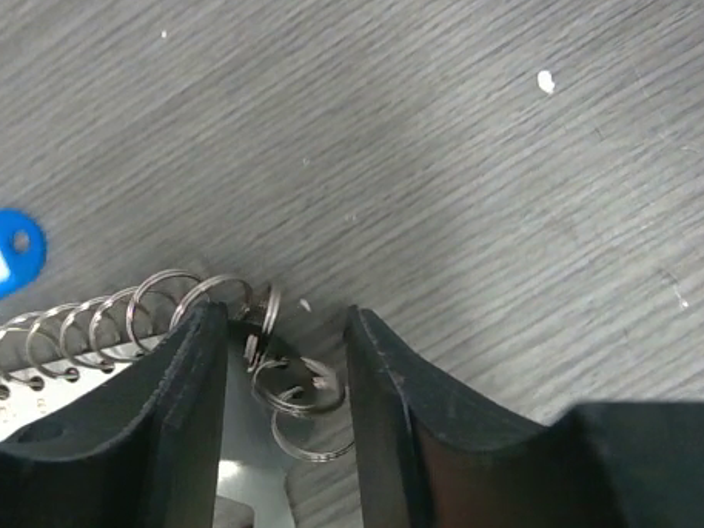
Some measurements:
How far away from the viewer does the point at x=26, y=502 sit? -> 4.4 centimetres
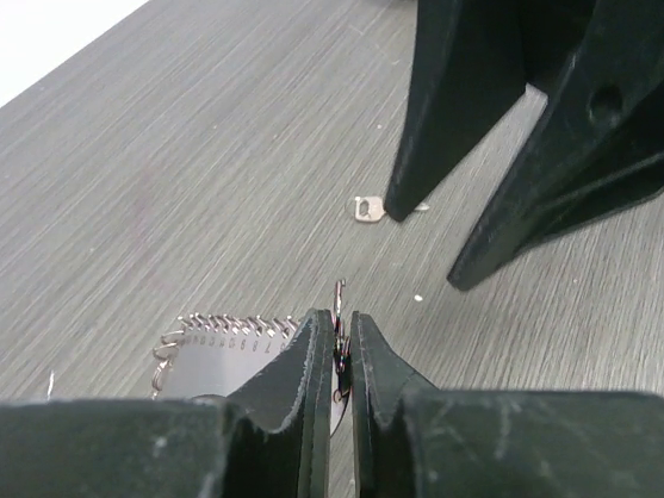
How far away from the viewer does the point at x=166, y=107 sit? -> 46.8 centimetres
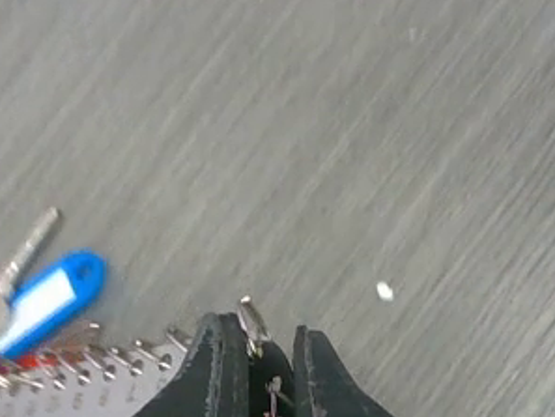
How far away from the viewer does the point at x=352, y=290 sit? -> 21.3 centimetres
